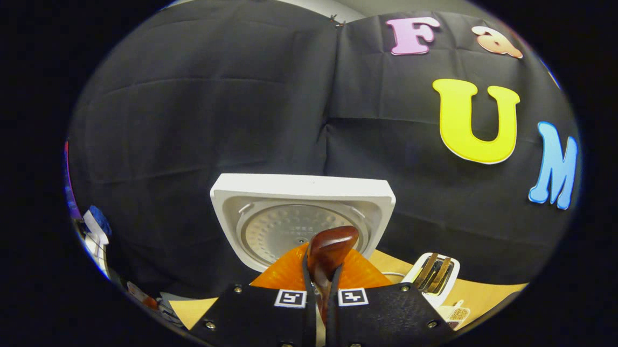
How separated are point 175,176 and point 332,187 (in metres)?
0.767

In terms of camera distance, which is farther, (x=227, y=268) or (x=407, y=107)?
(x=227, y=268)

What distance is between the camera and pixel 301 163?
0.759m

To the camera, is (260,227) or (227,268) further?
(227,268)

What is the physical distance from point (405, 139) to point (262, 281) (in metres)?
0.594

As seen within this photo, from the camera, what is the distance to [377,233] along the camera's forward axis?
0.210 m

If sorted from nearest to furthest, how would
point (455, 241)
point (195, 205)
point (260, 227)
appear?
point (260, 227) < point (455, 241) < point (195, 205)

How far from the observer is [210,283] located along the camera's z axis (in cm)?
81.7

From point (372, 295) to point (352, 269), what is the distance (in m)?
0.035

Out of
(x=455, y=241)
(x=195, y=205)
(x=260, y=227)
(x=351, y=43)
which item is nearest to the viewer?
(x=260, y=227)

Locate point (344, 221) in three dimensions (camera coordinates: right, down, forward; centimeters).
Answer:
(4.5, 7.0, 21.1)

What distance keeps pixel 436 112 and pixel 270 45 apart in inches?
31.99

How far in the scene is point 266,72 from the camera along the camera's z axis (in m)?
0.682

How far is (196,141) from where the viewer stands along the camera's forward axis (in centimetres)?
65.1

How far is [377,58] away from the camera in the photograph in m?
0.484

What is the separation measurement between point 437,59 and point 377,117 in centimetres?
38.5

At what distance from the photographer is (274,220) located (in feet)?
0.713

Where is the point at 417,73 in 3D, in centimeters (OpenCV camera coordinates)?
(38.0, -40.8, 43.0)

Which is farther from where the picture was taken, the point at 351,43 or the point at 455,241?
the point at 351,43

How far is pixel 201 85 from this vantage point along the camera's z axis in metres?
0.568

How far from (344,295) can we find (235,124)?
0.825 m

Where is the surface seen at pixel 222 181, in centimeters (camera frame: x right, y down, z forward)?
(-10.7, 1.2, 19.6)

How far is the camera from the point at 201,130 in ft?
2.121
